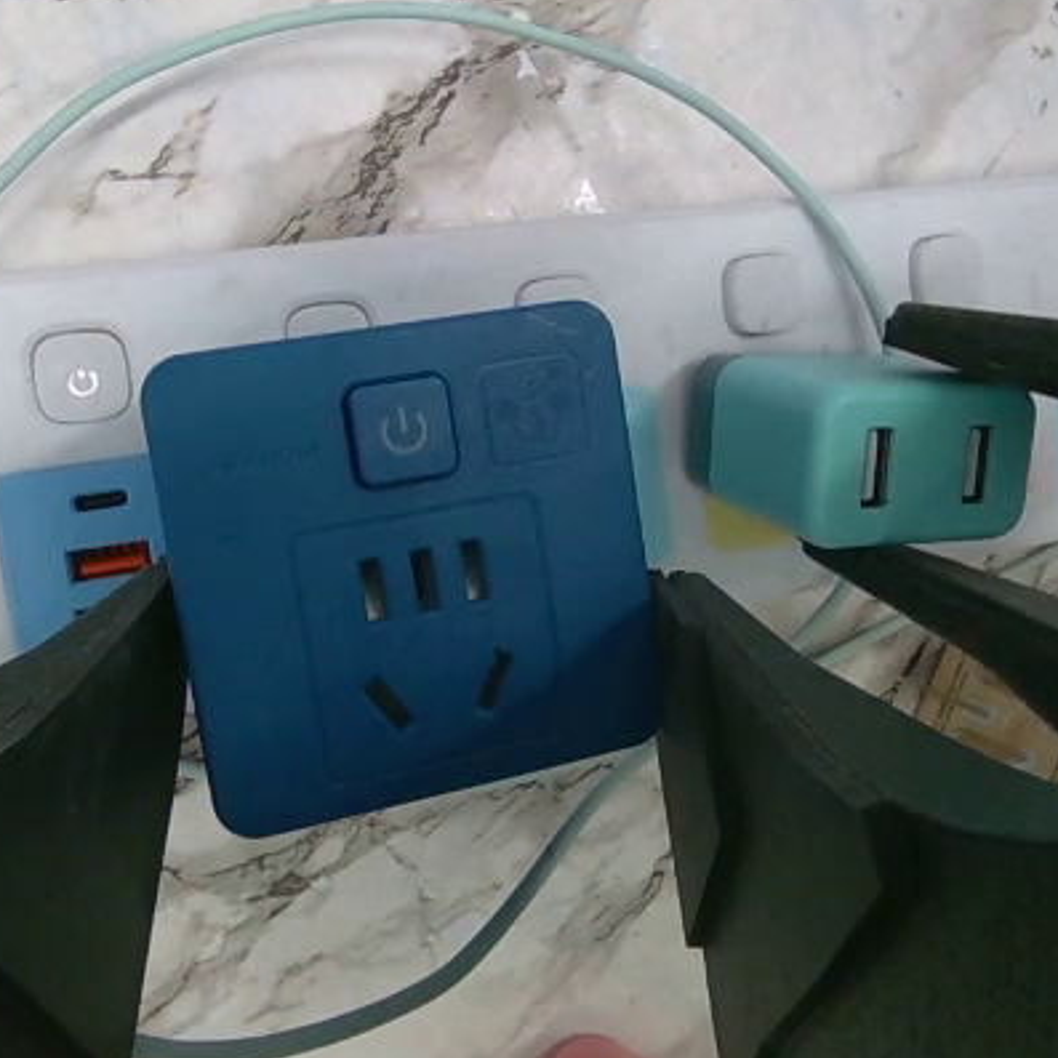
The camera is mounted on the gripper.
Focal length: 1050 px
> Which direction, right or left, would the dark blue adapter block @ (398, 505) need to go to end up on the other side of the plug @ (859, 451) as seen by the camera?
Right.
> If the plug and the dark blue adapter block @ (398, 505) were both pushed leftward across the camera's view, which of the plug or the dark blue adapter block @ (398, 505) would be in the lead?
The dark blue adapter block.
